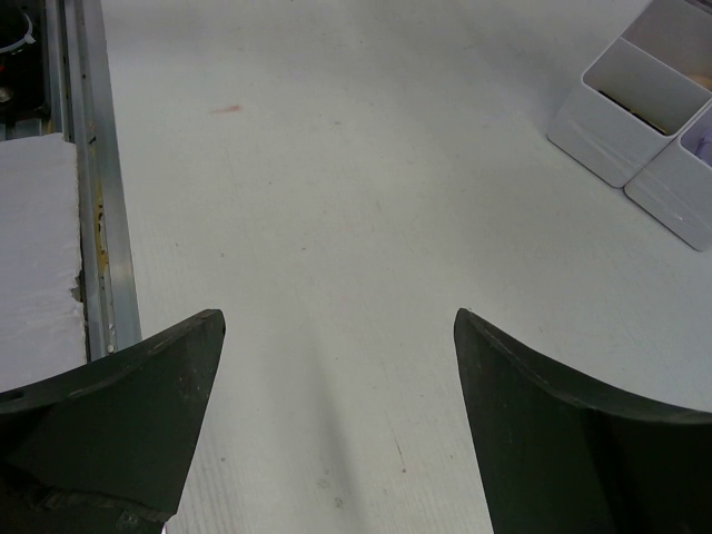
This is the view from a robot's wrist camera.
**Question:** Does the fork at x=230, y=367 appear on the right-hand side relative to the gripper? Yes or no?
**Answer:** No fork visible.

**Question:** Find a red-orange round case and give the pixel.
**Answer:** Not in the image.

